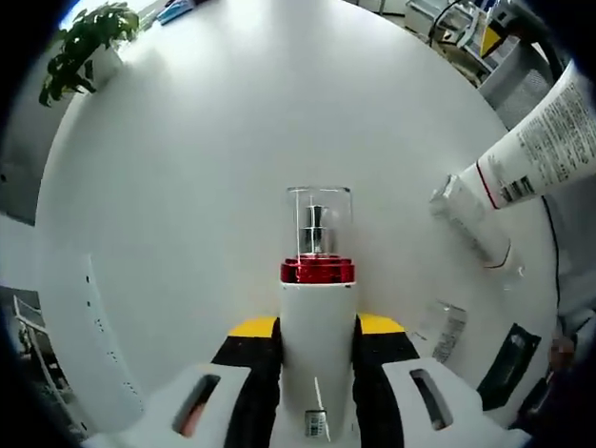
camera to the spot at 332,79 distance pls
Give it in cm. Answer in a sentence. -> The z-distance from the camera to the spot at 332,79 is 16.0 cm.
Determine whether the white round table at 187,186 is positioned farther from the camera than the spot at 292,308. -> Yes
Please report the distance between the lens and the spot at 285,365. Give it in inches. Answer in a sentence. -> The range from the camera to the spot at 285,365 is 3.4 in.
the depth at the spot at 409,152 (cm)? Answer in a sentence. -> From the lens, the spot at 409,152 is about 13.9 cm away.
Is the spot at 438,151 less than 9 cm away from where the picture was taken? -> No
